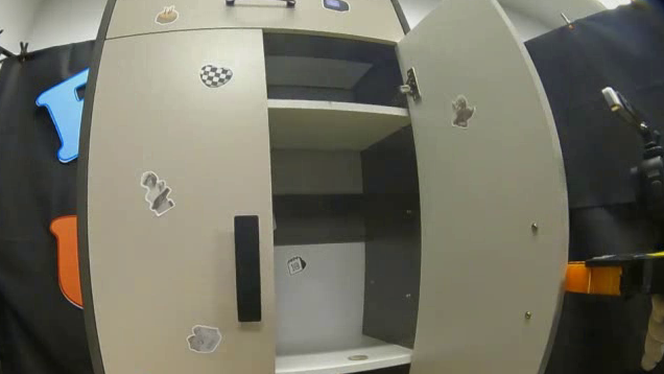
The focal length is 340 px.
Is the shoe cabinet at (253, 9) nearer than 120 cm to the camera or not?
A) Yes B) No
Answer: A) Yes
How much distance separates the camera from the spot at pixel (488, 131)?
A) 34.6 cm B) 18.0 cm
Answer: A) 34.6 cm
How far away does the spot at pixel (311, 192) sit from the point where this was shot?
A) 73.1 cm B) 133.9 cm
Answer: A) 73.1 cm
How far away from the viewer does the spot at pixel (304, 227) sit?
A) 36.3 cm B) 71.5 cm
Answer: B) 71.5 cm
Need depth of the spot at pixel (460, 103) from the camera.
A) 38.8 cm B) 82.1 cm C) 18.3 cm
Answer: A) 38.8 cm
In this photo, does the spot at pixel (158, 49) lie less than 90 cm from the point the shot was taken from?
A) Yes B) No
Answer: A) Yes
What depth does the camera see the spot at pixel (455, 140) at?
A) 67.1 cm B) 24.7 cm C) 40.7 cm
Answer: C) 40.7 cm
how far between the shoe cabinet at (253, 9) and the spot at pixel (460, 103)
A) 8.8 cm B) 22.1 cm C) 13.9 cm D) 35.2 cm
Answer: D) 35.2 cm
